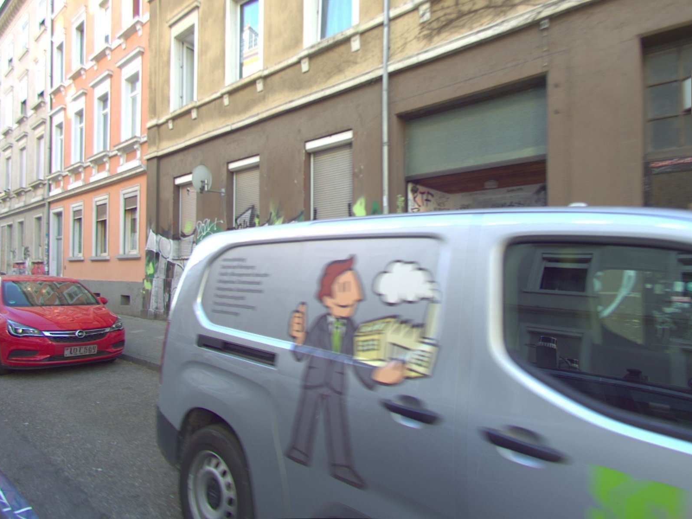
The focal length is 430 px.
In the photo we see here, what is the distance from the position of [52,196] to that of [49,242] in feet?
6.18

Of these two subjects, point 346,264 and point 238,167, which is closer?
point 346,264

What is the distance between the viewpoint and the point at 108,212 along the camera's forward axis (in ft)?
44.8

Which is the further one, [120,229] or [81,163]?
[81,163]

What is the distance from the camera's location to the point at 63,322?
627 cm

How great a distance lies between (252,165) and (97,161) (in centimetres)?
826

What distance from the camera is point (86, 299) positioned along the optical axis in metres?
7.59

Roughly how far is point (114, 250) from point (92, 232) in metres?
1.90

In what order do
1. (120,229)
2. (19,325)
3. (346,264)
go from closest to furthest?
(346,264) < (19,325) < (120,229)

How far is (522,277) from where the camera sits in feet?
4.66

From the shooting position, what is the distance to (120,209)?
43.0 ft

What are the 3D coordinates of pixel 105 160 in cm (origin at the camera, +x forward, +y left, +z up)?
(1367, 780, 311)

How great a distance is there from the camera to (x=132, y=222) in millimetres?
13358

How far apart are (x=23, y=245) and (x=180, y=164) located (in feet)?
46.8

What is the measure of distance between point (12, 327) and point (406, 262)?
6572 mm

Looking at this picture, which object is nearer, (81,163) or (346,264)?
(346,264)

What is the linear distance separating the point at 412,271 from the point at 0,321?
6.92 m

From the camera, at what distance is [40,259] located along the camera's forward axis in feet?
59.6

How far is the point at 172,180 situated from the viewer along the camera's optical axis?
11147mm

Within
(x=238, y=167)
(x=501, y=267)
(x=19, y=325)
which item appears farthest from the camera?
(x=238, y=167)

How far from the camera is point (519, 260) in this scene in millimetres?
1317

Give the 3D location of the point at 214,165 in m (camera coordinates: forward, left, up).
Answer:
(9.93, 3.07, 2.13)

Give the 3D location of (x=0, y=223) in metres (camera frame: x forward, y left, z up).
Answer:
(22.79, 18.78, 1.91)
